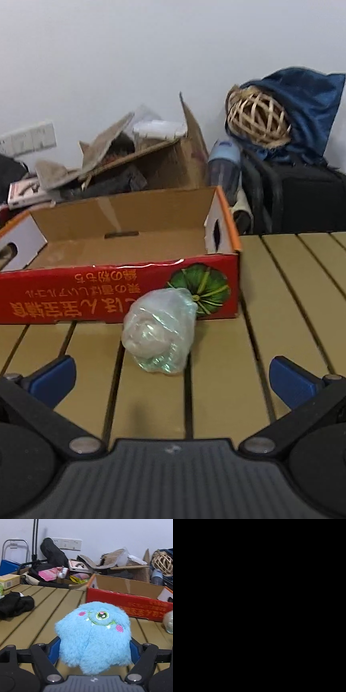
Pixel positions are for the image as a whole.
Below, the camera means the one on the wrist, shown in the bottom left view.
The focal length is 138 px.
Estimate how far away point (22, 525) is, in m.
0.96
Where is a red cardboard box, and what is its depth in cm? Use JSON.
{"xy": [133, 606], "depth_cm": 37.9}
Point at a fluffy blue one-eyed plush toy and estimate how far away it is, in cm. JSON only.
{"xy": [94, 637], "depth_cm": 12.6}
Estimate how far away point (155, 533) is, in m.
0.97
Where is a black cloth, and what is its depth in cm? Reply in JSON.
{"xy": [11, 606], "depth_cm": 30.1}
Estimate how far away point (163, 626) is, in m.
0.37
